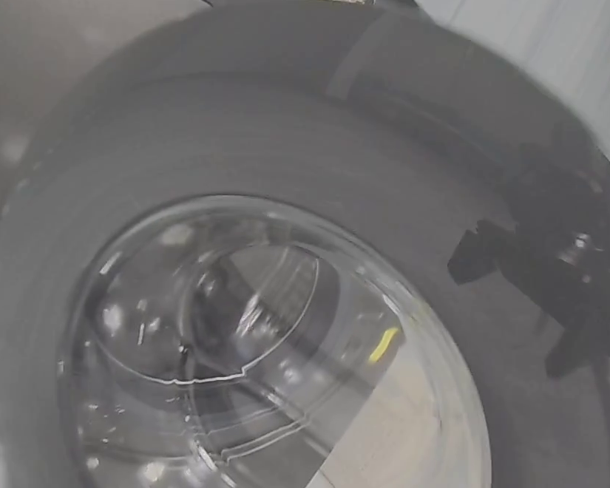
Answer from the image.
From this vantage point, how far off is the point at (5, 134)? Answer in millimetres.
238
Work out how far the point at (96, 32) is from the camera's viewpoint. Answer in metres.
0.245
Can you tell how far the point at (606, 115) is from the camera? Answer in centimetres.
157.9
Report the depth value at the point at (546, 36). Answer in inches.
46.8
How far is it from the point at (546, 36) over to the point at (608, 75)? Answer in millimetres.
610
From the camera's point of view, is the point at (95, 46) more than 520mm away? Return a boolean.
False
